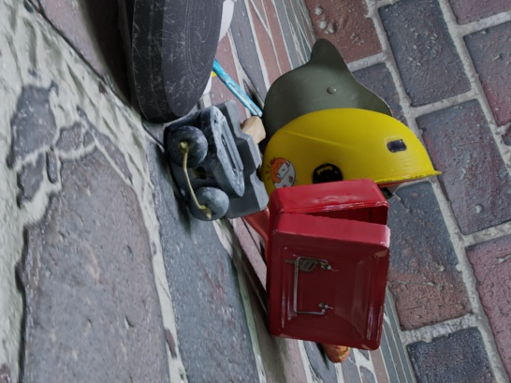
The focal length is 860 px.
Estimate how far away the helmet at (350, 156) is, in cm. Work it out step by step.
Edges: (262, 167), (430, 158)
True size: about 22.4 cm
Apparent size = sqrt((430 - 262)^2 + (167 - 158)^2) = 168 px
Depth = focal length * true size / apparent size = 860 * 22.4 / 168 = 114.7 cm
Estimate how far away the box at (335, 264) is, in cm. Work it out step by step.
Edges: (330, 182), (329, 344)
True size: about 17.7 cm
Apparent size = sqrt((330 - 329)^2 + (344 - 182)^2) = 162 px
Depth = focal length * true size / apparent size = 860 * 17.7 / 162 = 94.0 cm
